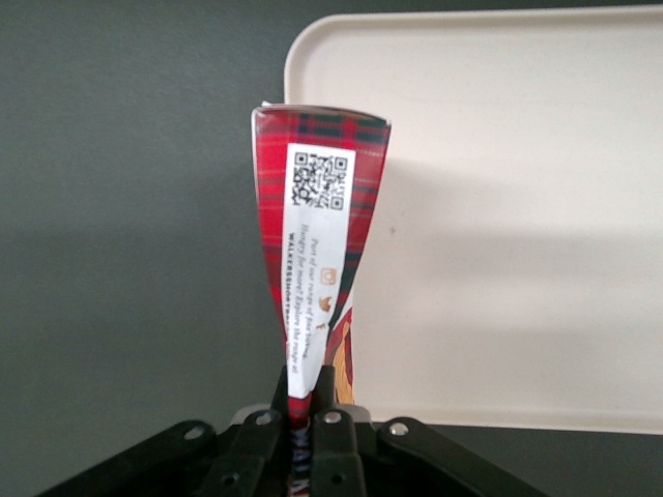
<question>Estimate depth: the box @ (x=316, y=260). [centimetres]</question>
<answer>Approx. 11.5 cm.</answer>
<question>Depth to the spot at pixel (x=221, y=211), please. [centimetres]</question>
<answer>Approx. 27.9 cm.</answer>
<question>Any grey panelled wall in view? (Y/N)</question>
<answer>N.</answer>
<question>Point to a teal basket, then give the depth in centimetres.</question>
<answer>Not in the image.</answer>
